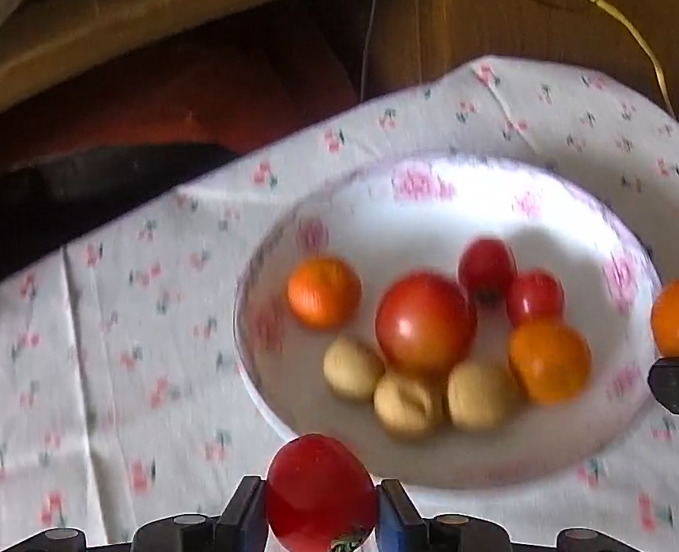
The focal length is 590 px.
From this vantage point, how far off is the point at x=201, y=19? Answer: The point at x=201, y=19 sits 28.9 centimetres from the camera.
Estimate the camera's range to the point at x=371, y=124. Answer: Relative to the camera, the point at x=371, y=124 sits at a depth of 35.5 centimetres.
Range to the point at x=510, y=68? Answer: Looking through the camera, the point at x=510, y=68 is about 36.5 centimetres away.
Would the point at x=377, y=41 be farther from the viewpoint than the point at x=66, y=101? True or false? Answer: true
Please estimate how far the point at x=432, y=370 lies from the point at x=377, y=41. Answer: The estimated distance from the point at x=377, y=41 to the point at x=432, y=370 is 34.1 centimetres.
